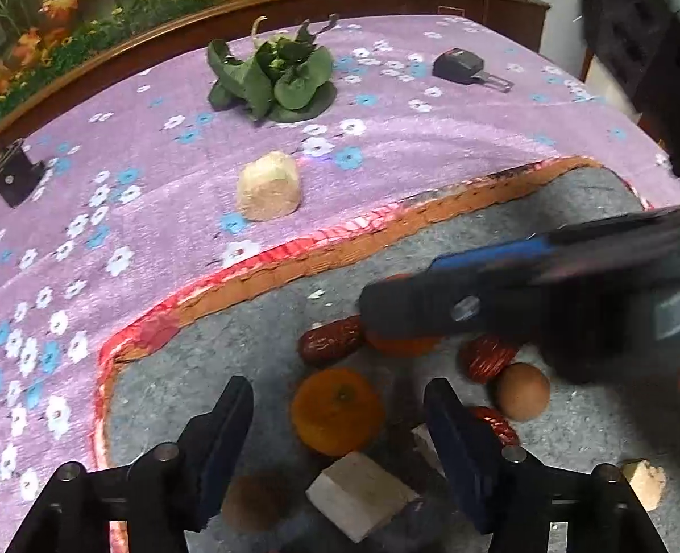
- I want to know how far the spot at pixel (389, 424) is from the camera.
- 13.6 centimeters
- Say how far the spot at pixel (158, 412) is from the spot at pixel (78, 271).
- 14.4 centimeters
- So how far away from us is the spot at pixel (159, 418) in this picture?
- 13.7 centimeters
- From the camera, how far is the spot at pixel (158, 412)?
- 13.8 centimeters
